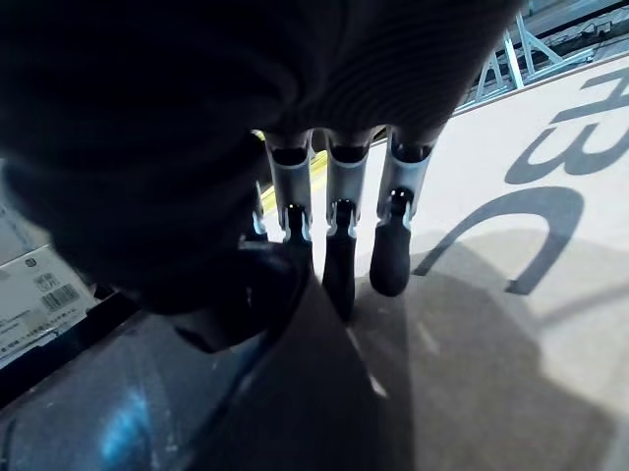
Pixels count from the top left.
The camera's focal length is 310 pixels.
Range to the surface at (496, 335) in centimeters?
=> 7.6 centimeters
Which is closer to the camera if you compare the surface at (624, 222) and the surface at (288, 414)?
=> The surface at (288, 414)
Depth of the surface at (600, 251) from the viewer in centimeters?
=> 7.9 centimeters
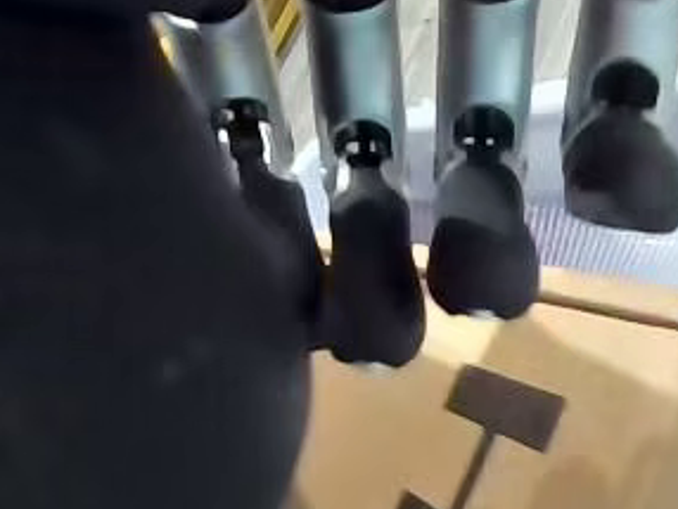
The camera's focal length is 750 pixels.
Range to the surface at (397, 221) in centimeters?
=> 11.7 centimeters
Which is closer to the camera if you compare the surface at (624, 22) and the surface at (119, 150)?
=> The surface at (119, 150)
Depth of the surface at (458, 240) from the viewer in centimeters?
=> 11.2 centimeters
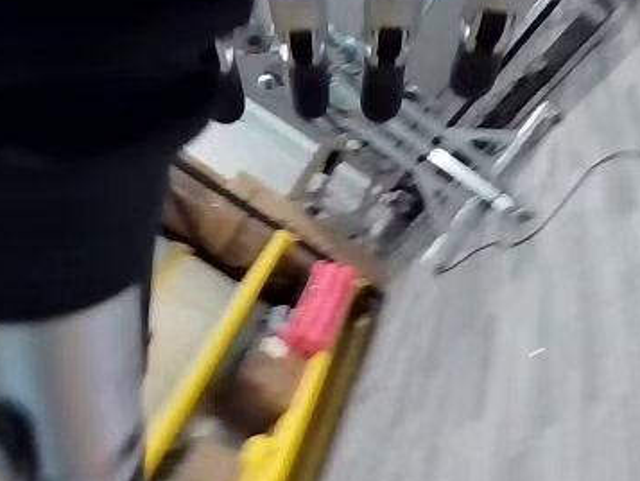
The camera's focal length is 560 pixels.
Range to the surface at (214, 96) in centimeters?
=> 7.8 centimeters
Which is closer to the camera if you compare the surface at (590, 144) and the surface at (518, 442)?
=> The surface at (518, 442)
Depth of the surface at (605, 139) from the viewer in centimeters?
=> 163.4 centimeters
